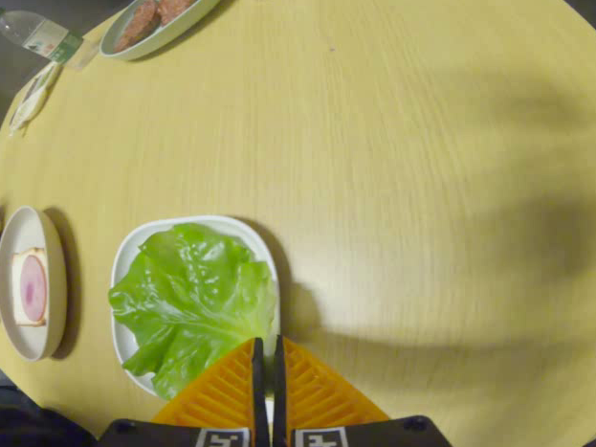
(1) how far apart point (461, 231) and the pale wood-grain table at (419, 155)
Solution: 57 millimeters
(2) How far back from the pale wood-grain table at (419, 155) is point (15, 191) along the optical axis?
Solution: 195 millimeters
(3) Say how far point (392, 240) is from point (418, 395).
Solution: 107 millimeters
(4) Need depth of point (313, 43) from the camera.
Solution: 221 millimeters
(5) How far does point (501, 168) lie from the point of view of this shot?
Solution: 158 millimeters
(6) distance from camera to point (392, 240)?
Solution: 172 millimeters
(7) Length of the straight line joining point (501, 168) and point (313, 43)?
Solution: 183 millimeters
